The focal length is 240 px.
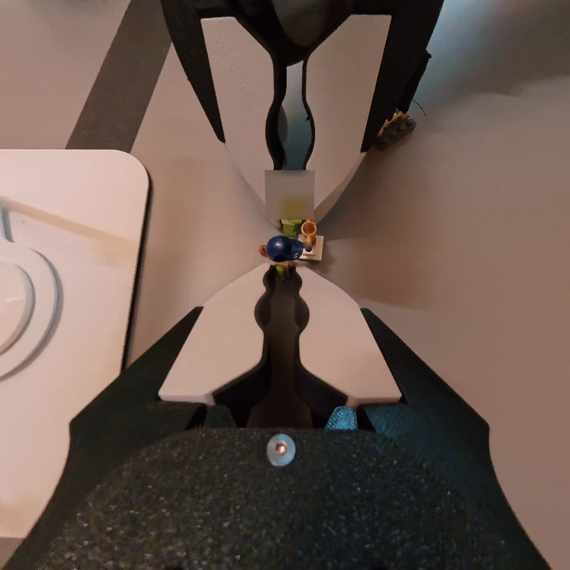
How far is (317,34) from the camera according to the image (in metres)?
0.10

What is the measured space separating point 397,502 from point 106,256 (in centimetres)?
18.2

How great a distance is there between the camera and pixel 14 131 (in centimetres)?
17.7

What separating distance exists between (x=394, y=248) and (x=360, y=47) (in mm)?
104

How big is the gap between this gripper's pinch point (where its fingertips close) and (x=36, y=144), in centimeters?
20.5

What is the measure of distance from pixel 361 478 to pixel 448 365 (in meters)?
0.13

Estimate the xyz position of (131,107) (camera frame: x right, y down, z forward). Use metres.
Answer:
(-0.116, -0.134, 0.181)

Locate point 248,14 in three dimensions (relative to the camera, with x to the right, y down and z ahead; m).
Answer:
(-0.014, -0.099, 0.088)

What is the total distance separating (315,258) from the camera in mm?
149

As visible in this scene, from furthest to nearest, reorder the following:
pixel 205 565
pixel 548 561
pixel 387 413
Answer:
pixel 548 561, pixel 387 413, pixel 205 565

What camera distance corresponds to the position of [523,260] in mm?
154

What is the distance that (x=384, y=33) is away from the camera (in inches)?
3.11

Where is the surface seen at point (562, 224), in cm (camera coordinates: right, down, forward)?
(18.3, -4.0, 15.8)

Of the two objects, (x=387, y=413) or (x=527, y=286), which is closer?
(x=387, y=413)

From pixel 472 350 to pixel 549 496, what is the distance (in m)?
0.08

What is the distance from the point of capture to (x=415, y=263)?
0.15 metres

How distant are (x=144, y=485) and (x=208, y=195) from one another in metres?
0.16

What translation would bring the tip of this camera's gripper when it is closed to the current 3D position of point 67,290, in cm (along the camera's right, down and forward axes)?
(-13.3, 1.2, 0.4)

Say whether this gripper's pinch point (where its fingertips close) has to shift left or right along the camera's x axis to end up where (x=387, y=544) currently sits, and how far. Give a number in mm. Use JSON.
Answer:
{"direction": "right", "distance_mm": 18}

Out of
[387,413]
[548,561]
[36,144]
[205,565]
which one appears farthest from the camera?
[36,144]

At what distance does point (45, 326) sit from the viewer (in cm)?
13.9

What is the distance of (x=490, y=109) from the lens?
178mm

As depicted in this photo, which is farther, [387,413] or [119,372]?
[119,372]

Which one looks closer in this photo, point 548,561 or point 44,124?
point 548,561

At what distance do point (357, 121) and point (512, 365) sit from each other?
15.9 centimetres

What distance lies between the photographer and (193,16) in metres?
0.09

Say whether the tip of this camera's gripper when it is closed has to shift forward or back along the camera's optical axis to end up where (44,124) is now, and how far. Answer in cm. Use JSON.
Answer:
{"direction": "forward", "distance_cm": 3.4}
